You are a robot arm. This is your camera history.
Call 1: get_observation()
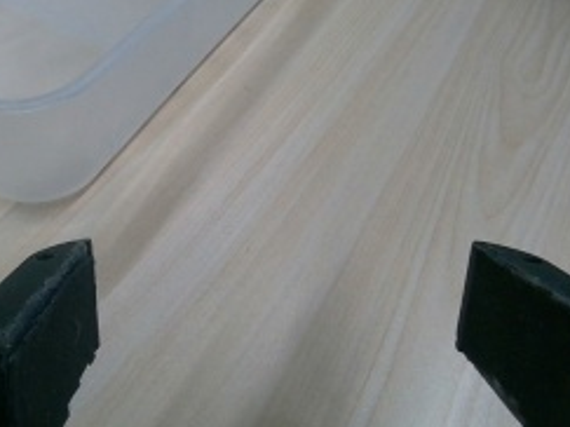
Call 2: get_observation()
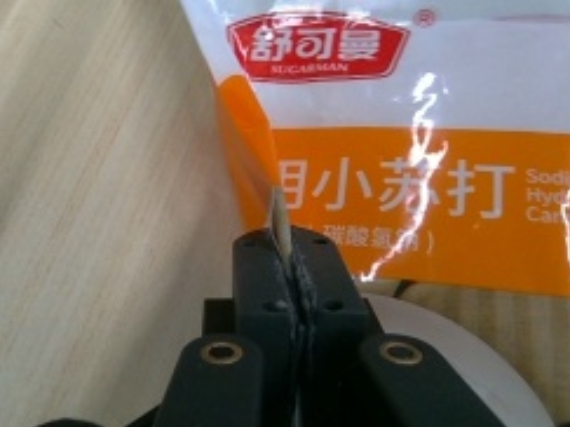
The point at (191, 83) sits 5.4 inches from the camera.
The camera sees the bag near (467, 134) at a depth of 4.0 inches.
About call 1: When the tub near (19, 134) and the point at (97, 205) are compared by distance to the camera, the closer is the tub near (19, 134).
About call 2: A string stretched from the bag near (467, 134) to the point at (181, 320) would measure 2.8 inches.
